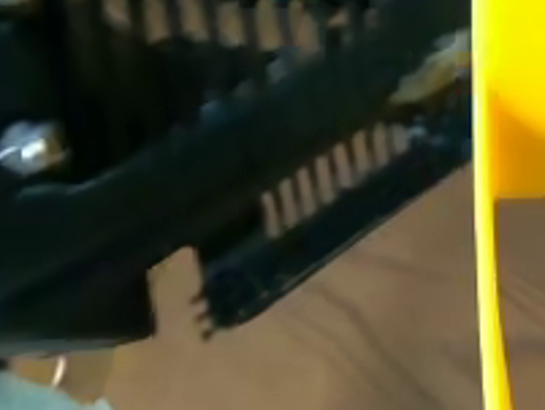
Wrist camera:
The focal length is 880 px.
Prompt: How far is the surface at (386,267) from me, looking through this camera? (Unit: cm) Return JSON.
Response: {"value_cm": 64.0}

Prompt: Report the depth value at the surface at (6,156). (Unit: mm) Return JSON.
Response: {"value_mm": 120}

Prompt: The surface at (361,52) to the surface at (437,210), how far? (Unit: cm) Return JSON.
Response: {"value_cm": 49.5}

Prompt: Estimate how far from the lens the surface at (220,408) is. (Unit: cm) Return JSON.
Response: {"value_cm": 75.1}

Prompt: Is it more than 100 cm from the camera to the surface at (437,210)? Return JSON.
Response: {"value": false}

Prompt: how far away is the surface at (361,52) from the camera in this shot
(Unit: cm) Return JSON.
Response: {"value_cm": 13.5}

